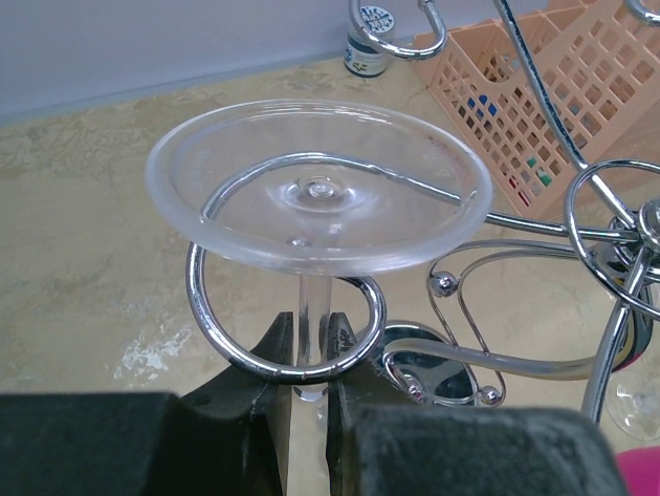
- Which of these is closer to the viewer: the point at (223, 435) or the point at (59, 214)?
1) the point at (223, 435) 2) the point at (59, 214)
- 1
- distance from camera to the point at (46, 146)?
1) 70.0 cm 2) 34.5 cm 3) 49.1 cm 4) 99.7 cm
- 3
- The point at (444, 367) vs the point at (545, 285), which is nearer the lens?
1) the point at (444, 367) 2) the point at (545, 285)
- 1
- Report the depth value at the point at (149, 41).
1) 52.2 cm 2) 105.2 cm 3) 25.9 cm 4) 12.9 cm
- 1
